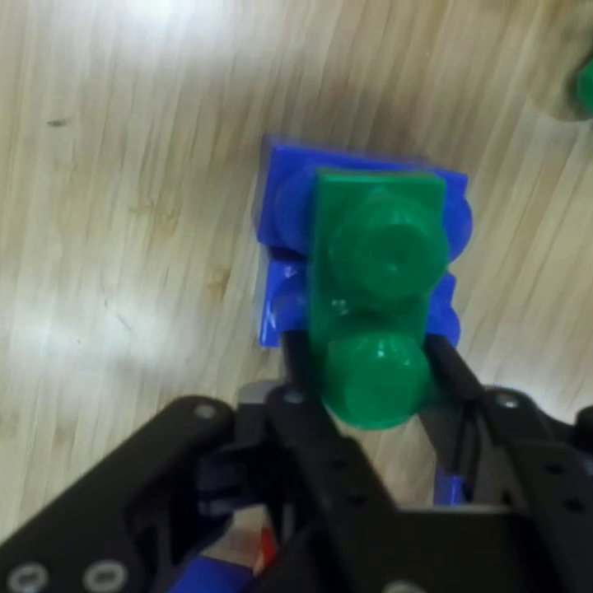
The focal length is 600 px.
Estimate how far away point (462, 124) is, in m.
0.221
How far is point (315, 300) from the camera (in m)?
0.156
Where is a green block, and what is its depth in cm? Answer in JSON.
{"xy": [380, 297], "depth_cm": 14.4}
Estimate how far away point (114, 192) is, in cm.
22.3
